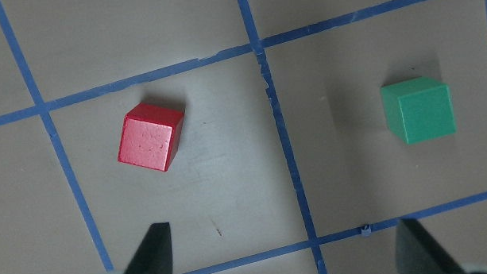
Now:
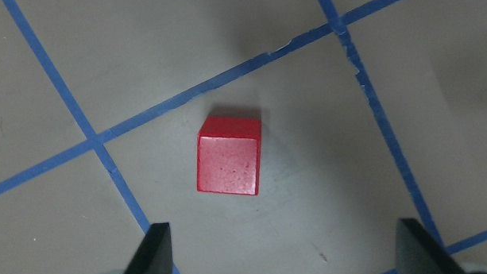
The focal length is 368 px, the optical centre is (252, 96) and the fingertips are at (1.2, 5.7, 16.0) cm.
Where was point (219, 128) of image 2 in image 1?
[144, 114]
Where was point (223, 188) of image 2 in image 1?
[139, 162]
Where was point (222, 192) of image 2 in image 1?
[138, 165]
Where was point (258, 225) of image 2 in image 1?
[169, 198]
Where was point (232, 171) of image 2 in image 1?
[148, 149]
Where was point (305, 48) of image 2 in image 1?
[228, 60]
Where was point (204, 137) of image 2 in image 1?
[130, 119]
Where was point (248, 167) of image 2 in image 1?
[161, 148]
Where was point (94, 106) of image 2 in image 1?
[45, 78]
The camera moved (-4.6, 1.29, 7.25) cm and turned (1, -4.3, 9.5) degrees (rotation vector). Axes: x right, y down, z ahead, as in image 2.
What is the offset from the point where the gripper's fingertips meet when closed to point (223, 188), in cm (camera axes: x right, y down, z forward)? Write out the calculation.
Same point in image 1: (139, 162)
Lens distortion: small
With the camera's turn undone = (139, 162) rotated by (-1, 4.3, -9.5) degrees = (181, 183)
Disparity in x = 181 - 223 = -42 px
Pixels from centre = 181 - 252 = -71 px
Depth = (focal length * move right - pixels from centre * move ahead) / disparity = (368 * (-4.6) - (-71) * 7.25) / (-42) = (-1692.8 - (-514.75)) / (-42) = -1178.05 / (-42) = 28.0 cm
Right of the camera = (x - centre x) * depth / focal length = (223 - 252) * 28.0 / 368 = -2.2 cm
Down from the camera = (y - centre y) * depth / focal length = (188 - 96) * 28.0 / 368 = 7.0 cm
From the fingertips = (right, down, depth) - fingertips = (-2.2, 7.0, 28.0) - (1.2, 5.7, 16.0) = (-3.4, 1.3, 12.0) cm
Would the fingertips close on that exact spot? no
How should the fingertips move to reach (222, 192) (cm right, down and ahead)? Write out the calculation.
Same point in image 1: (138, 165)
Lens distortion: small
With the camera's turn undone = (138, 165) rotated by (-1, 4.3, -9.5) degrees = (180, 186)
Disparity in x = 180 - 222 = -42 px
Pixels from centre = 180 - 252 = -72 px
Depth = (focal length * move right - pixels from centre * move ahead) / disparity = (368 * (-4.6) - (-72) * 7.25) / (-42) = (-1692.8 - (-522)) / (-42) = -1170.8 / (-42) = 27.9 cm
Right of the camera = (x - centre x) * depth / focal length = (222 - 252) * 27.9 / 368 = -2.3 cm
Down from the camera = (y - centre y) * depth / focal length = (192 - 96) * 27.9 / 368 = 7.3 cm
From the fingertips = (right, down, depth) - fingertips = (-2.3, 7.3, 27.9) - (1.2, 5.7, 16.0) = (-3.5, 1.6, 11.9) cm
Would the fingertips close on that exact spot? no
